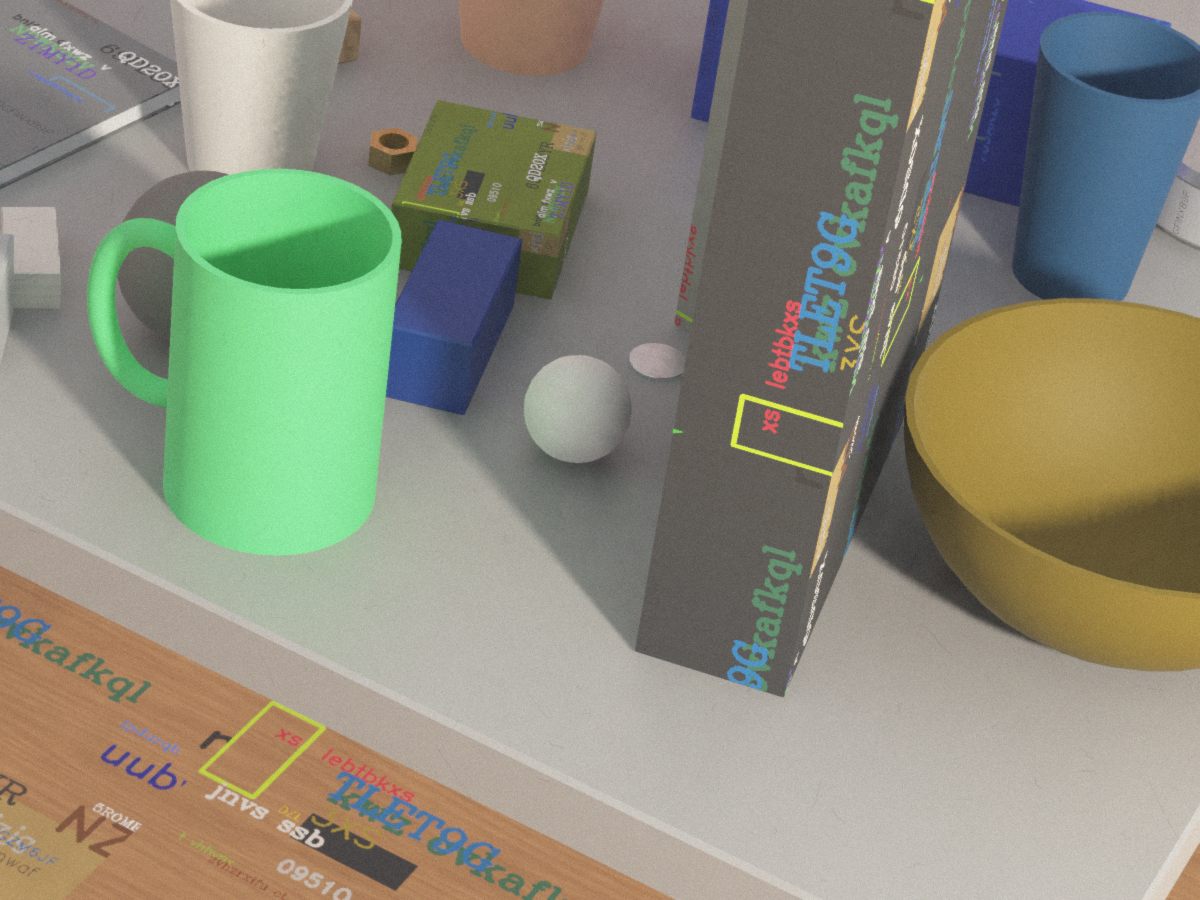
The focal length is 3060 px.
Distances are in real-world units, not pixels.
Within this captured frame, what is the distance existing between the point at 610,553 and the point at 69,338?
22.8cm

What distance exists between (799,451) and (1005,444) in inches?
6.99

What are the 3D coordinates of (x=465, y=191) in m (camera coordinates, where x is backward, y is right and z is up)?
(-1.216, -0.054, 0.103)

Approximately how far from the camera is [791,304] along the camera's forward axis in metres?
0.954

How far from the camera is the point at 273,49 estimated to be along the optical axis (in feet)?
3.926

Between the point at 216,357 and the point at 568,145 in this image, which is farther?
the point at 568,145

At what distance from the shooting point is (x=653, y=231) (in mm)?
1267

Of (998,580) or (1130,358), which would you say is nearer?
(998,580)

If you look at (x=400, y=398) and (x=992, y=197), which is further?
(x=992, y=197)

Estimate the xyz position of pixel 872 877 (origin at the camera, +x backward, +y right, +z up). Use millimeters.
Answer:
(-981, 87, -137)

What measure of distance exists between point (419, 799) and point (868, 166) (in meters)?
1.213

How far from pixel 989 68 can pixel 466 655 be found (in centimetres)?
28.6

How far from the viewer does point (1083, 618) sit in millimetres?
1020

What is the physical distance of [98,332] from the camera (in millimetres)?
1083

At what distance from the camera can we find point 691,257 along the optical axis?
3.913 ft

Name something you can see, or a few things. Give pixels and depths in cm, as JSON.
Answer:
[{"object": "ball", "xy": [577, 409], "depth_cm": 110.8}, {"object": "block", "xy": [34, 256], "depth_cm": 116.8}]

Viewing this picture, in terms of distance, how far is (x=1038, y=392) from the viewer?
1144 millimetres

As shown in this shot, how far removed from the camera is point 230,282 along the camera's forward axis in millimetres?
1005
